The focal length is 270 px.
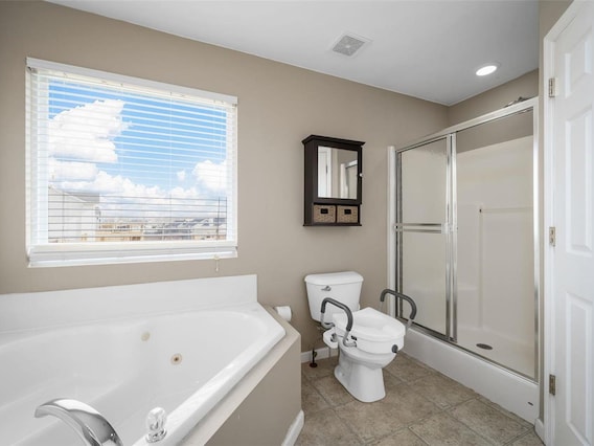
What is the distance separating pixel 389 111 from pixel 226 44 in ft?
5.30

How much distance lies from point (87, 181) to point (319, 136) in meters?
1.64

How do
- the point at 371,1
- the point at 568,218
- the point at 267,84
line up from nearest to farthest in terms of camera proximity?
the point at 568,218 < the point at 371,1 < the point at 267,84

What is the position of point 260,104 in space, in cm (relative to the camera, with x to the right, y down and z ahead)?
(-29, -94, 211)

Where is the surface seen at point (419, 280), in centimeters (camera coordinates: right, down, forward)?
(112, 52, 248)

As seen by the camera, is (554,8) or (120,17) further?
(120,17)

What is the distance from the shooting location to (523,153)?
223 centimetres

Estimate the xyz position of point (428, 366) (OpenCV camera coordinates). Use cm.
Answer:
(108, 118, 224)

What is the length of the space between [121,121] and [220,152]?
2.13 feet

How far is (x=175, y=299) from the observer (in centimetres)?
184

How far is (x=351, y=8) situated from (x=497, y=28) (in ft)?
3.34

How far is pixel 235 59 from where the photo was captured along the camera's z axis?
6.67 feet

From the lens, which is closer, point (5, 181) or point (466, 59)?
point (5, 181)

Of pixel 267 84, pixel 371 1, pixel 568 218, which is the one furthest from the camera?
pixel 267 84

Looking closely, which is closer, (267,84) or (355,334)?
(355,334)

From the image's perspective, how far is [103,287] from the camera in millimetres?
1662

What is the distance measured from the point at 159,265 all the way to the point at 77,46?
1441 millimetres

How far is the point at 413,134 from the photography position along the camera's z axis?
2815 mm

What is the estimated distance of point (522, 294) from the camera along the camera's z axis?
219 centimetres

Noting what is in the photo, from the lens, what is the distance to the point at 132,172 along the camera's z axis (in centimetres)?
176

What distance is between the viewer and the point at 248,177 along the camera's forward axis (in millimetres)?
2056

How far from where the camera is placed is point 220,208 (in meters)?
2.02

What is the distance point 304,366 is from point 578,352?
5.44 ft
